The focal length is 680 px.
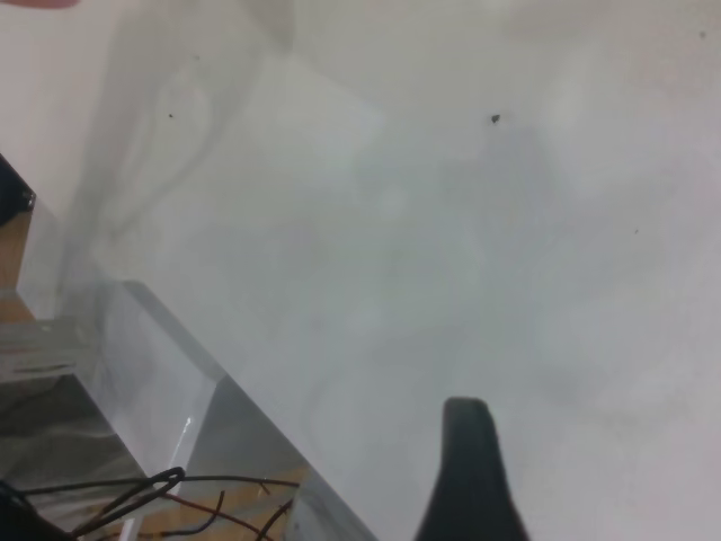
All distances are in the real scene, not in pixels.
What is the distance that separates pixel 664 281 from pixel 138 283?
41.4 centimetres

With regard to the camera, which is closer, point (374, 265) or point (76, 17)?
point (374, 265)

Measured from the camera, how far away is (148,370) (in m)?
1.184

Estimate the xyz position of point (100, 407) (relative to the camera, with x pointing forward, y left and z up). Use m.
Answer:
(1.300, 0.477, -0.247)

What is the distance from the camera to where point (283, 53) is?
17.26 inches

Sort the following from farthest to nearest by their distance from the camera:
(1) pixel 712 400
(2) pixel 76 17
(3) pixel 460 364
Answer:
(2) pixel 76 17 > (3) pixel 460 364 > (1) pixel 712 400

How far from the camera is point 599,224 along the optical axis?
0.303 meters

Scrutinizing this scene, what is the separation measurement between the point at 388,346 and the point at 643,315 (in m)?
0.142

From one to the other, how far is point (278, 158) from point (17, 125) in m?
0.412

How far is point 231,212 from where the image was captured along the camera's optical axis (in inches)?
18.85

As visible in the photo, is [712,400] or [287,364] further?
[287,364]

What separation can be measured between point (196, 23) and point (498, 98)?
265mm

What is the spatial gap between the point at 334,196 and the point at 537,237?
13.6 cm

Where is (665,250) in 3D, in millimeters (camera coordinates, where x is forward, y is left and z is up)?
(285, -128, 11)

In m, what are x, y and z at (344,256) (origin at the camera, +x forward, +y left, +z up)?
(0.407, 0.006, 0.012)

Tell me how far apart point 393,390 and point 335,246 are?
0.093 metres

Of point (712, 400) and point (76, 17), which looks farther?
point (76, 17)

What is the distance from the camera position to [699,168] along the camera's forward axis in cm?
27.5

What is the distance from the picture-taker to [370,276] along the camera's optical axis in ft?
1.290

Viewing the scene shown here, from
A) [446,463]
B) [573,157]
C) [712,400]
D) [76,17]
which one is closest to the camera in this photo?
[446,463]

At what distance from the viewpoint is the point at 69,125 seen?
638mm

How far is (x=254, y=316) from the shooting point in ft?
1.527

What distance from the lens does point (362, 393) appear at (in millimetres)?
399
